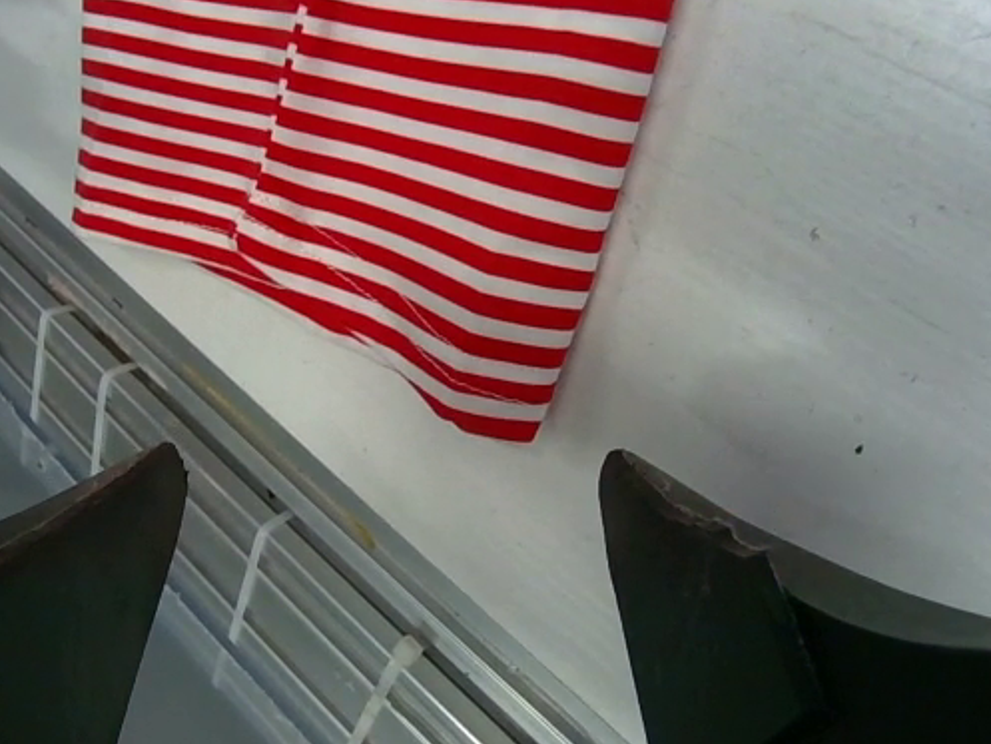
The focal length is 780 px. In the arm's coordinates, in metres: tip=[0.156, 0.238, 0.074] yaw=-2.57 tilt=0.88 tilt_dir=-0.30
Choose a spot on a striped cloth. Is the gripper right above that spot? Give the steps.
Striped cloth: at (363, 100)
Spot straight below the gripper: (526, 408)
Gap right in the picture ≈ -0.048 m
Gap up in the picture ≈ 0.073 m
Picture right, in the arm's axes = (cos(yaw), sin(yaw)) = (cos(-2.57), sin(-2.57)) = (-0.841, -0.541)
Picture up, in the arm's axes = (-sin(yaw), cos(yaw)) = (0.541, -0.841)
Move = gap right × picture right + gap up × picture up = -0.048 × (-0.841, -0.541) + 0.073 × (0.541, -0.841) = (0.080, -0.035) m
Goal = tip + move = (0.156, 0.238) + (0.080, -0.035) = (0.236, 0.203) m
Distance to move = √(0.080² + (-0.035)²) = 0.087 m
Lined up (within 0.02 m)? 0.087 ≥ 0.02, so no
